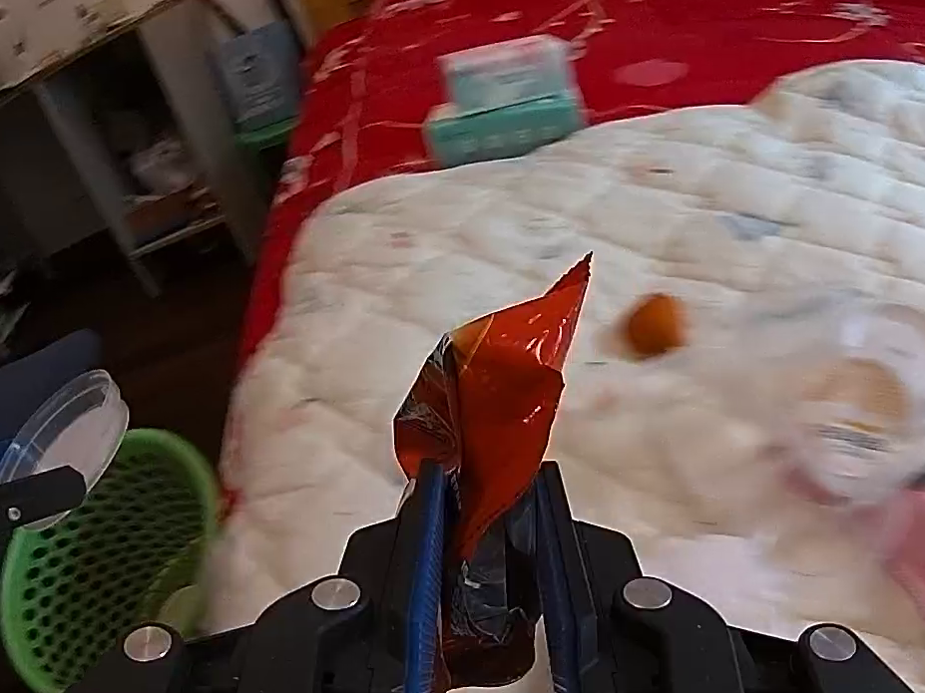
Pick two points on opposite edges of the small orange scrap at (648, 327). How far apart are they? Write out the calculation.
Actual size ≈ 3.9 cm
Edges: (625, 337), (685, 312)
Size in pixels = sqrt((685 - 625)^2 + (337 - 312)^2) = 65 px
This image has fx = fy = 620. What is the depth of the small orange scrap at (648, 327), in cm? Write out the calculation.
Distance = focal length * actual size / size in pixels = 620 * 3.9 / 65 = 37.2 cm
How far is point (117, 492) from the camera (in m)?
0.530
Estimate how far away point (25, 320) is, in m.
1.846
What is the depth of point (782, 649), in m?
0.068
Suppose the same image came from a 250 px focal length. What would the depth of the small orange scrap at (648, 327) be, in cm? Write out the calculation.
Distance = focal length * actual size / size in pixels = 250 * 3.9 / 65 = 15.0 cm
